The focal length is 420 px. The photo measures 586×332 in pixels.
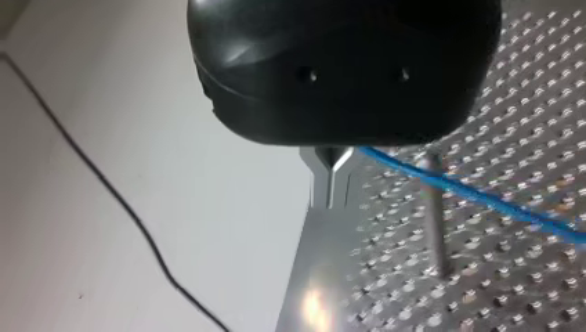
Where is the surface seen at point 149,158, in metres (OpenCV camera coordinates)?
(-0.165, -0.023, 0.470)

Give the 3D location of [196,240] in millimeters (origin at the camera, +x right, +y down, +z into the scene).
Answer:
(-94, 57, 391)

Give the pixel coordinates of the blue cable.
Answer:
[471, 198]

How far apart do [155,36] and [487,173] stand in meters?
0.483

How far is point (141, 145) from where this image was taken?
1.593ft

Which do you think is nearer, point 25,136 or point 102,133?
point 102,133

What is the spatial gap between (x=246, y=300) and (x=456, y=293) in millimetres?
162

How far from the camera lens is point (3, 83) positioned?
647 millimetres

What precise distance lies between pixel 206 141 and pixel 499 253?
301 millimetres

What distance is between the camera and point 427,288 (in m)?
0.303

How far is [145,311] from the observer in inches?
14.67

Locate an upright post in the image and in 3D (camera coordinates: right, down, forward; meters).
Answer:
(434, 213), at (0.072, 0.018, 0.221)

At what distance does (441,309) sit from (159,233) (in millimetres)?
266

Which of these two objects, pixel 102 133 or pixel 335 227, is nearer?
pixel 335 227

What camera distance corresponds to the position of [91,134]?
20.58 inches

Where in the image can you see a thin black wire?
[120, 199]

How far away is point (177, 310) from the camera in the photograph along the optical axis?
36.3 centimetres

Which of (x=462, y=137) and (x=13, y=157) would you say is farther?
(x=13, y=157)

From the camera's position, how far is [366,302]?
0.311 meters

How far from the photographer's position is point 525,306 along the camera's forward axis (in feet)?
0.914
